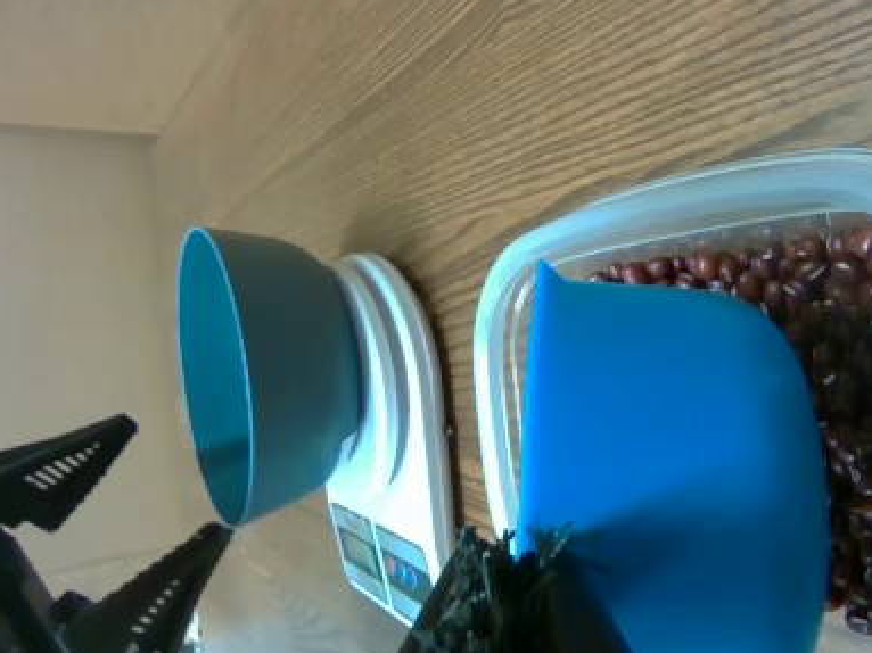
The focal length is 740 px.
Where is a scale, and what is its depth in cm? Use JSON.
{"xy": [390, 501], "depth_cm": 42.3}
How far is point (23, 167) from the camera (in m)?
1.023
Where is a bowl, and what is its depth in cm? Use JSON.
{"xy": [729, 208], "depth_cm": 15.2}
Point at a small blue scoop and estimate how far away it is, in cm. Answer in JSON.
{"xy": [672, 451], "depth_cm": 11.3}
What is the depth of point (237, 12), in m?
0.677
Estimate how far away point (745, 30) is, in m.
0.227
